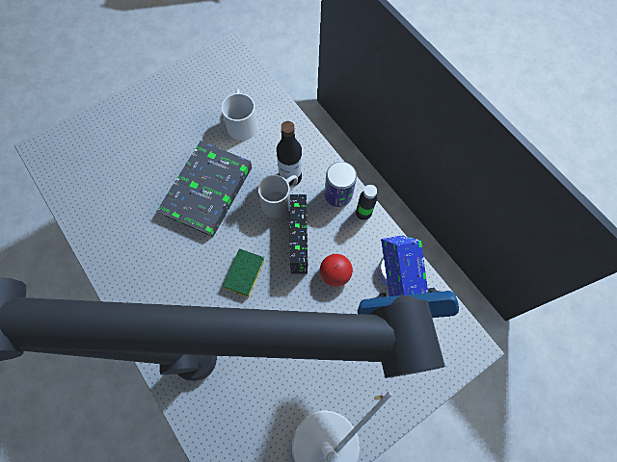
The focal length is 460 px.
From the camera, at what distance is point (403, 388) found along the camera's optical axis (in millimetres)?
1031

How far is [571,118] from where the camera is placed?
6.602 ft

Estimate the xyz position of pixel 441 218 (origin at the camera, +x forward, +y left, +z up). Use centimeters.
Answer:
(167.0, -47.7, 4.7)

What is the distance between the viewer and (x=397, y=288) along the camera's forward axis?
75.1 centimetres

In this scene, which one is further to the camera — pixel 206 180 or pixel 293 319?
pixel 206 180

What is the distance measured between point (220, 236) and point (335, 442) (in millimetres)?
545

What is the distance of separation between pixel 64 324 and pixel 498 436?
151.3cm

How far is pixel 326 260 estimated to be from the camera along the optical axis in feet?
3.520

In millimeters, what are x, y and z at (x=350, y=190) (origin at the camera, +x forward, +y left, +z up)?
(1110, -100, 98)

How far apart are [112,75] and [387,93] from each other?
4.220ft

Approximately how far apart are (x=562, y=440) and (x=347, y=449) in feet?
3.248

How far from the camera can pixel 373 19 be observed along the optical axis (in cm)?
134.9

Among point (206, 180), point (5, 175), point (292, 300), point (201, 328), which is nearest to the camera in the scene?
point (201, 328)

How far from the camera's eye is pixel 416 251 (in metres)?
0.718

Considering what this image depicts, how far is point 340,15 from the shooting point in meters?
1.487

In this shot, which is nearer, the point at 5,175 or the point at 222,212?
the point at 222,212

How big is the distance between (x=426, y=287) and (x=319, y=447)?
471 millimetres

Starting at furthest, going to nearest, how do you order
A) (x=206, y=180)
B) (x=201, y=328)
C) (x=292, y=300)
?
(x=206, y=180), (x=292, y=300), (x=201, y=328)

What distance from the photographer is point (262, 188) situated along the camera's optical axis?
3.731ft

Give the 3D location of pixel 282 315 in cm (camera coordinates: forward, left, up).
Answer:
(52.0, 2.9, -9.5)

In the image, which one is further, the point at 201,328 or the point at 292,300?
the point at 292,300

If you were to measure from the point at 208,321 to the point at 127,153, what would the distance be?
0.882 metres

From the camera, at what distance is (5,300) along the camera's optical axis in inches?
19.17
